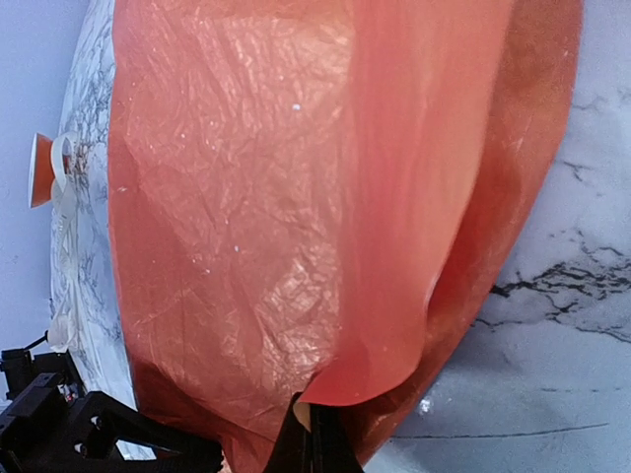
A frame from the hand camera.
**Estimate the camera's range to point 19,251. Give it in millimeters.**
548 mm

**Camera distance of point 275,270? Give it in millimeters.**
103 mm

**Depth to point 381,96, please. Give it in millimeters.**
80 mm

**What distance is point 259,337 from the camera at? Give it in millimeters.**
107 mm

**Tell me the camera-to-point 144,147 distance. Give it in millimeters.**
143 mm

